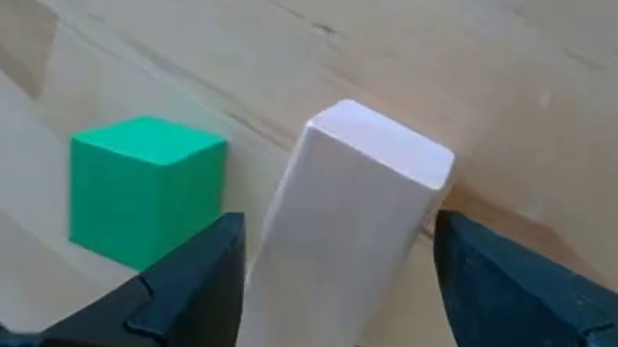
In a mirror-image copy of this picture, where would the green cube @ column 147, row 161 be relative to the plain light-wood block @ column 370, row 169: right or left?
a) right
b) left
a
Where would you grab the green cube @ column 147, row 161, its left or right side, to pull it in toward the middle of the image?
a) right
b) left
a
